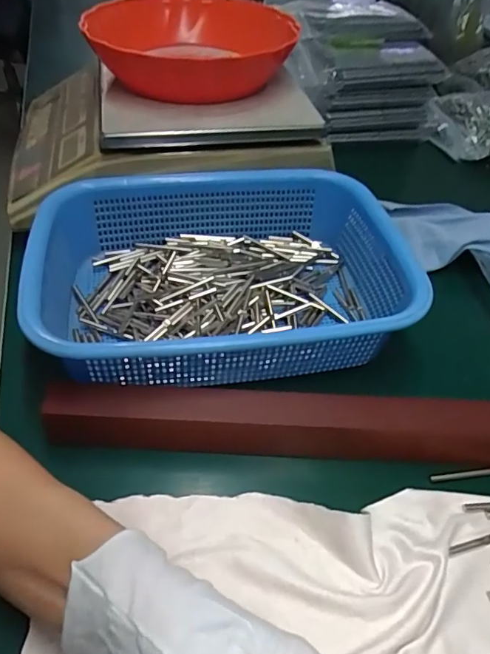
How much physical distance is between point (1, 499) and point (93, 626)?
0.270ft

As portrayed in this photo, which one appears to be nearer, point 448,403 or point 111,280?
point 448,403

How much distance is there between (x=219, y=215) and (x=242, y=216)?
0.073ft

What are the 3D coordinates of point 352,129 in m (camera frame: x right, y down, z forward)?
(0.141, -0.258, 0.620)

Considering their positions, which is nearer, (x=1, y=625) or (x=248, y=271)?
(x=1, y=625)

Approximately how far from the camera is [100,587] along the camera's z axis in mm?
191

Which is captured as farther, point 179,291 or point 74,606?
point 179,291

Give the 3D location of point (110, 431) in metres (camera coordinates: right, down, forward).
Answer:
(-0.086, 0.067, 0.302)

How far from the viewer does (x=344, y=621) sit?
10.19 inches

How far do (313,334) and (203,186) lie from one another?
19.7 cm

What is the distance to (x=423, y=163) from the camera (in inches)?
26.31

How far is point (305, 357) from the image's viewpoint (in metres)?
0.343

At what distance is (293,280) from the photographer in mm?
429

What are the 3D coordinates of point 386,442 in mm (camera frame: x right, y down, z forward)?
(91, 75, 312)

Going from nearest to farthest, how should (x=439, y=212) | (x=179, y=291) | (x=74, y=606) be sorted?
(x=74, y=606)
(x=179, y=291)
(x=439, y=212)

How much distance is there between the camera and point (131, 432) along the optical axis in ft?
0.998

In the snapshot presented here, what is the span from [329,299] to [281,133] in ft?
0.508

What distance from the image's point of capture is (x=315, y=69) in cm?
57.5

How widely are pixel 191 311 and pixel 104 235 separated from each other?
12.2 centimetres

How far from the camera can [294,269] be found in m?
0.435

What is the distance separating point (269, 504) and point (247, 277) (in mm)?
198

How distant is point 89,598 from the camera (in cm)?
19.2

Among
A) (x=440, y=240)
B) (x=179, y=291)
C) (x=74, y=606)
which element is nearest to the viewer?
(x=74, y=606)
